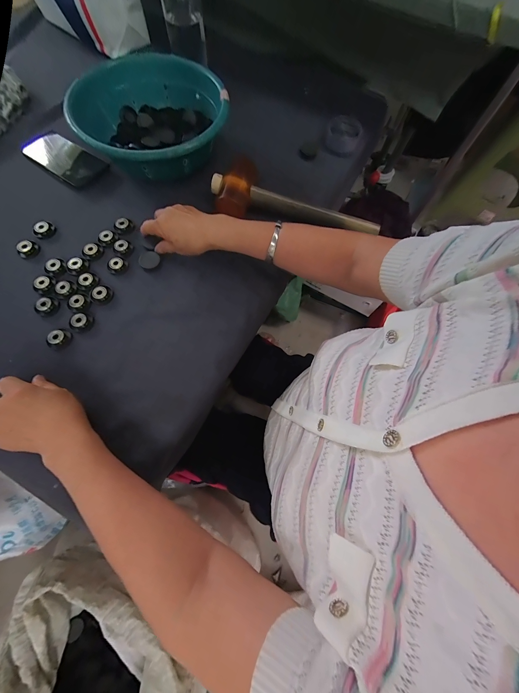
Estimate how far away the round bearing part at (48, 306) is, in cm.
39.0
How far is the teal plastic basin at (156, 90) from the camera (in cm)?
45.4
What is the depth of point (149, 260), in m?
0.410
